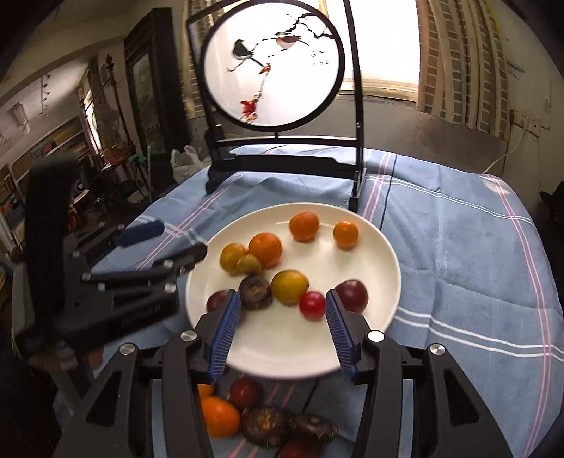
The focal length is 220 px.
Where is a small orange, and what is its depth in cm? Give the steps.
Position in the image: (345, 233)
Opposite edges: (345, 221), (345, 250)
Apparent span = 250 - 221 = 29 px
Real span ≈ 3.9 cm
Distance = focal length · real span / apparent span = 220 · 3.9 / 29 = 29.6 cm
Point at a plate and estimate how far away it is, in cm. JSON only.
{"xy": [282, 349], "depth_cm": 20.1}
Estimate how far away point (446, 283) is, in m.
0.225
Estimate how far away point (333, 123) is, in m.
0.963
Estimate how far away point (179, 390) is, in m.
0.048
